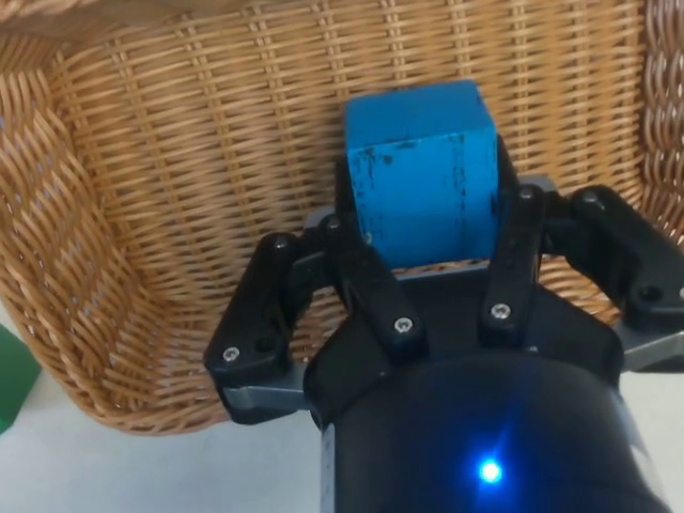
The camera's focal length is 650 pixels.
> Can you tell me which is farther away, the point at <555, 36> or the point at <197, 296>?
The farther one is the point at <197, 296>.
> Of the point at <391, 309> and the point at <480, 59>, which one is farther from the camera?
The farther one is the point at <480, 59>.
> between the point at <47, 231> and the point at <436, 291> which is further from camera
Looks like the point at <47, 231>.
